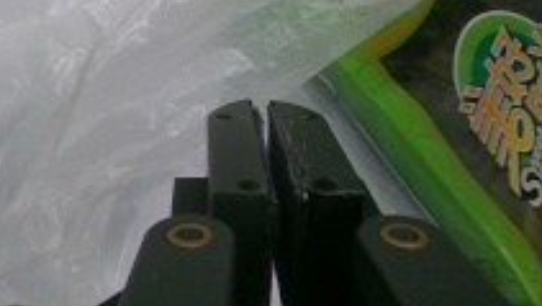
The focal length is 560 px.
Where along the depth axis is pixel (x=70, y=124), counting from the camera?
4.8 in

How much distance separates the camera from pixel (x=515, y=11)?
6.9 in

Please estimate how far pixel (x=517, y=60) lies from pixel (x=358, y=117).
2.2 in

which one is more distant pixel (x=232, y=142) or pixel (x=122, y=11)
pixel (x=122, y=11)

